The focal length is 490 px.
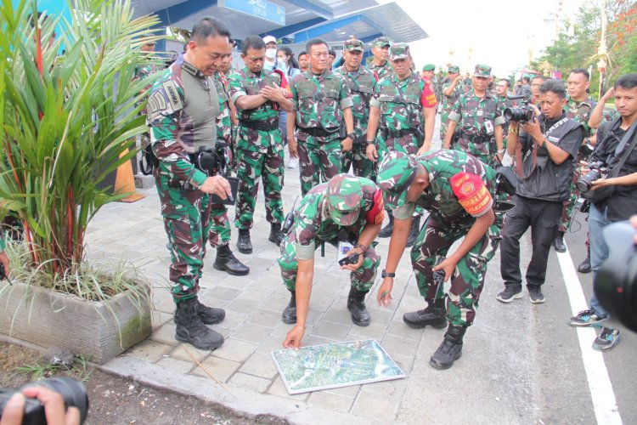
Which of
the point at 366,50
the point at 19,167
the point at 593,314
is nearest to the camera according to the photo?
the point at 19,167

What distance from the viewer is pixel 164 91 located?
8.87ft

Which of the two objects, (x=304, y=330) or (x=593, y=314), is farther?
(x=593, y=314)

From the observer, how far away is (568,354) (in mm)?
3377

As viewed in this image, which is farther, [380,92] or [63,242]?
[380,92]

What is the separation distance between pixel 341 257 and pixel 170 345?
121 cm

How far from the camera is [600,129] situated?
4.00 metres

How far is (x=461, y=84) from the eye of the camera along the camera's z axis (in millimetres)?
11602

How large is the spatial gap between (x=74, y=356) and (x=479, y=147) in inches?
191

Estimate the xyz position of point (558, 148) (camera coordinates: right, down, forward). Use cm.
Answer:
(182, -49, 370)

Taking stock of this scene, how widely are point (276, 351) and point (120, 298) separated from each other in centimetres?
98

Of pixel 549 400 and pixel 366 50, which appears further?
pixel 366 50

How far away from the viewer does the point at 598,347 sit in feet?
11.2

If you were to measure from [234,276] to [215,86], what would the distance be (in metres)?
1.72

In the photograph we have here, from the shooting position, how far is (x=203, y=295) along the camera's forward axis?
378cm

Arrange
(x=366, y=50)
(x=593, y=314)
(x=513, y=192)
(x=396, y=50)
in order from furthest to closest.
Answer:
(x=366, y=50), (x=396, y=50), (x=593, y=314), (x=513, y=192)

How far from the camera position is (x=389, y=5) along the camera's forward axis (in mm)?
19734

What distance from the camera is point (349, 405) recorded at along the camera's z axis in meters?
2.58

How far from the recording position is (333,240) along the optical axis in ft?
10.9

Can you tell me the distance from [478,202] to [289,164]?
20.5 ft

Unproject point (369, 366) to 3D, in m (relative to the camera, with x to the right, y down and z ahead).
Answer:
(0.31, 0.92, 2.92)

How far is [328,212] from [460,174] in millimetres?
775

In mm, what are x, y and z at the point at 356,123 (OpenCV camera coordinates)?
(437, -1026, 5633)
